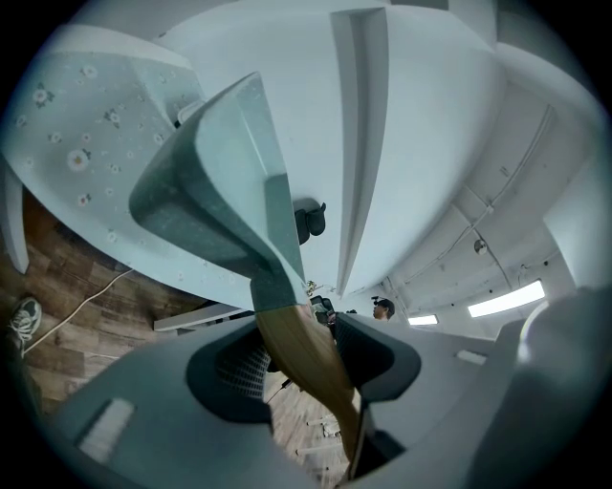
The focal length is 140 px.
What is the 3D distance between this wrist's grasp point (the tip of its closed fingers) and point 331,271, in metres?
2.249

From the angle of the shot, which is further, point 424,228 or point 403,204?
point 424,228

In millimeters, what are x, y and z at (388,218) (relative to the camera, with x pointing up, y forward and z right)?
(251, 1228, 775)

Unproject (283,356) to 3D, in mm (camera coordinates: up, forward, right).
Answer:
(-64, 69, -13)

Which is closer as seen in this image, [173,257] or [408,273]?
[173,257]

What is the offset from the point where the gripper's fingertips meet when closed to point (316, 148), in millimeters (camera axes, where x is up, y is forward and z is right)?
(575, 581, 47)

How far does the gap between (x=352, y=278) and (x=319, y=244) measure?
4.536 feet

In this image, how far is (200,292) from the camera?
0.170 m

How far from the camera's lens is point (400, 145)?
0.628 metres

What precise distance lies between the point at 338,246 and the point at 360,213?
572 millimetres

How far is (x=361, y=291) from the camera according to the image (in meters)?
4.402

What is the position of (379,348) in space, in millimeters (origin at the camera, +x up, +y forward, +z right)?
(-55, 62, 39)

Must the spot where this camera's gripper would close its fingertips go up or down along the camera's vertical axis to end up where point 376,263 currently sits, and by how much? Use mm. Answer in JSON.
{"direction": "down", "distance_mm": 256}

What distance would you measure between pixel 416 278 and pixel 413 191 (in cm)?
270.7

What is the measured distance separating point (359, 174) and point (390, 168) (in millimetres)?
221

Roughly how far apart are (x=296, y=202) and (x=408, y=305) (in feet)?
13.761

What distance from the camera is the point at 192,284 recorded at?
16.1 cm

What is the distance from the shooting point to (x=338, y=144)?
70.5 cm

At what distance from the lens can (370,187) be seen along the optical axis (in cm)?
89.1

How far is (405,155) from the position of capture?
0.691 m

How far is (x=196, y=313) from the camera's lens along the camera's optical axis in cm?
50.0

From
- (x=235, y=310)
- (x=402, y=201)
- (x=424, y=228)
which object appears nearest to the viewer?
(x=235, y=310)

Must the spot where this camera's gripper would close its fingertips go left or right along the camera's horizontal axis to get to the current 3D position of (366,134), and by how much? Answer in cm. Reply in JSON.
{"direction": "right", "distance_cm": 34.1}

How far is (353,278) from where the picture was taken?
8.445ft

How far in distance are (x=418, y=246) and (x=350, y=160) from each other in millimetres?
2675

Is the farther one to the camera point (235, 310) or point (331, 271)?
point (331, 271)

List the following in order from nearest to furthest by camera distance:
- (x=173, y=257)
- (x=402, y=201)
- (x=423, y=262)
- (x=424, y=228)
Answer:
1. (x=173, y=257)
2. (x=402, y=201)
3. (x=424, y=228)
4. (x=423, y=262)
